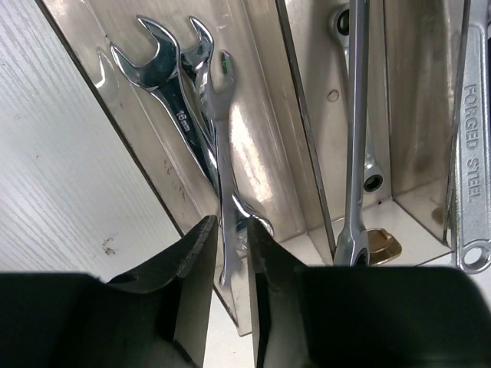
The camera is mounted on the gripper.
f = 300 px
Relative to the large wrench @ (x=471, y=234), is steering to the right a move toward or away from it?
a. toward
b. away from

a. toward

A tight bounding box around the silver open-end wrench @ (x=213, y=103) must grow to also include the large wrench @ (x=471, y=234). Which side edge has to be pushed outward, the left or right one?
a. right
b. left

a. right

